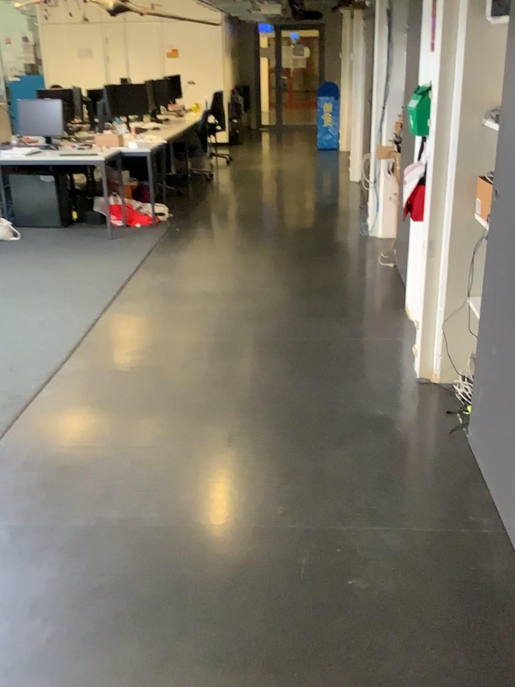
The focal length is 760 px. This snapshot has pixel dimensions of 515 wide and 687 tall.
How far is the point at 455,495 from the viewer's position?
2795 millimetres

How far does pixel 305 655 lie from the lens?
208 cm

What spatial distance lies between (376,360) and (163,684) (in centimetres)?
239

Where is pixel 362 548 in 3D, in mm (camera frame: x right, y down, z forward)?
(352, 686, 2517)

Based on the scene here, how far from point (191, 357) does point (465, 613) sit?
2314 mm

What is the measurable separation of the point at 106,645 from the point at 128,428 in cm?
137

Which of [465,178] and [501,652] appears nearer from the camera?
[501,652]

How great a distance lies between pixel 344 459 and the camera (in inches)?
121

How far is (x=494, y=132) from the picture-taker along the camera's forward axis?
8.77ft

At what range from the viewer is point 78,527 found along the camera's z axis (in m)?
2.68

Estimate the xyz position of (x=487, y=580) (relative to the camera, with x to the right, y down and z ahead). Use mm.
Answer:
(715, 739, 2341)

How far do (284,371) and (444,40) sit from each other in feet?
5.70

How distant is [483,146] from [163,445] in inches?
69.6

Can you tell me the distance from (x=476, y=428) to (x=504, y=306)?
0.62 metres

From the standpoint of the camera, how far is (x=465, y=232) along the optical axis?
3.22 metres

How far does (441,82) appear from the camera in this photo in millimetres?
3409

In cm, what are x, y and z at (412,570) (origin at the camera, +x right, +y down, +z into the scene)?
(49, 72, 240)

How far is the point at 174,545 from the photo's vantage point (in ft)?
8.43

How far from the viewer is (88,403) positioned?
12.0ft
